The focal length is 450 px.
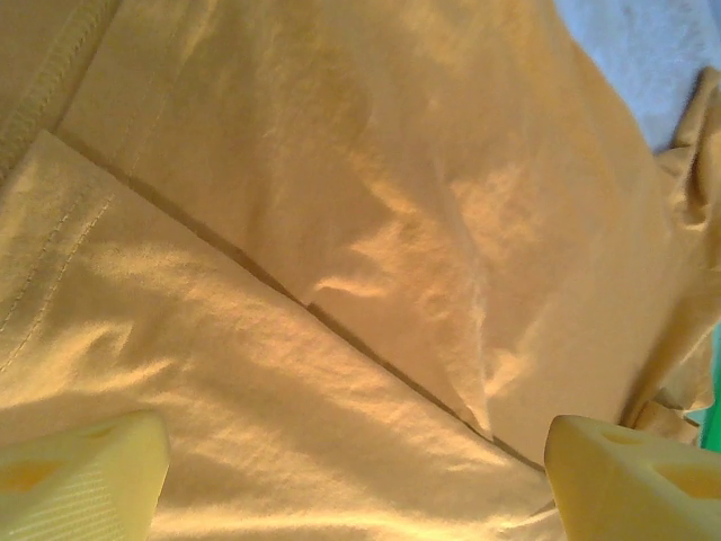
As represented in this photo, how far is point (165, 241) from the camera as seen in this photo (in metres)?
0.143

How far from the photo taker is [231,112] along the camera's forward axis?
152mm

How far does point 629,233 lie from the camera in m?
0.345

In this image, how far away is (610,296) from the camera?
1.109 ft

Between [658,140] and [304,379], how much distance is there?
1.178ft

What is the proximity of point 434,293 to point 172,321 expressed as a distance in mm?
124

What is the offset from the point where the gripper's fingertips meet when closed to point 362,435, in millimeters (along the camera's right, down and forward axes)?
(3, 38, 104)

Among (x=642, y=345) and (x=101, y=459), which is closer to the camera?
(x=101, y=459)

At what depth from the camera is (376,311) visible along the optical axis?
0.197 metres

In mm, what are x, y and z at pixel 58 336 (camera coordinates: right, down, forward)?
(-87, 18, 129)

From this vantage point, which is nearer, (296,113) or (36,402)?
(36,402)

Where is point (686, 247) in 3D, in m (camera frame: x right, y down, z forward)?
(0.323, -0.026, 0.424)

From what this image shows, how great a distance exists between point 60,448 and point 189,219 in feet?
0.286

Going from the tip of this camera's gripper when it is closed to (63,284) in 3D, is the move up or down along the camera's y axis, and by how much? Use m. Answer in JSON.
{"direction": "up", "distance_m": 0.031}

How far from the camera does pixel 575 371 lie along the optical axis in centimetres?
31.6

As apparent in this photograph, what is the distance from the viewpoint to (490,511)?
268 mm

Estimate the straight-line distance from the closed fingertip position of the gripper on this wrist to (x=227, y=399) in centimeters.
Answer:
8.2

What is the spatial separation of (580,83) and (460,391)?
0.689 ft

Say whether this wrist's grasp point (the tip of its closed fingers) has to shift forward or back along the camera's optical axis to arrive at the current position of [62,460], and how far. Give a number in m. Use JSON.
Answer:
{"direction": "back", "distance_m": 0.024}

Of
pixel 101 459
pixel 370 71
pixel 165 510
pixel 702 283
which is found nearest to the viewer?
pixel 101 459

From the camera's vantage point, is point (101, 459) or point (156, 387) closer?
point (101, 459)

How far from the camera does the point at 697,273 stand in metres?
0.448

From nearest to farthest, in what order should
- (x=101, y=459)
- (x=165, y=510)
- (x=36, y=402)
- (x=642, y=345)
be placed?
(x=101, y=459) → (x=36, y=402) → (x=165, y=510) → (x=642, y=345)

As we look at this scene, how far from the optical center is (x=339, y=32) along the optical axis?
0.174m

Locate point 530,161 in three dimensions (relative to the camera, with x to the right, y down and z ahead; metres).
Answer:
(0.103, -0.066, 0.258)
